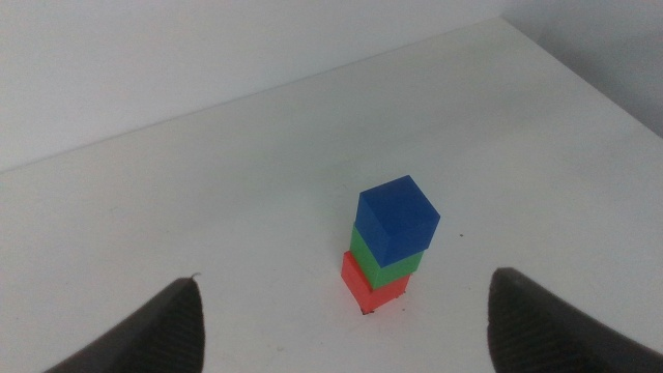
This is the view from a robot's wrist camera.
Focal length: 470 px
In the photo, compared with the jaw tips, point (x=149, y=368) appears lower.
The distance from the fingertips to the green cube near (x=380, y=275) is 32 centimeters.
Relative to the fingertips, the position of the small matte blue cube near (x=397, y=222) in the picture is higher.
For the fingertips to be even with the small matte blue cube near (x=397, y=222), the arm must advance 25 centimeters.
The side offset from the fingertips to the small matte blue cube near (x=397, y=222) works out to 5 centimeters right.
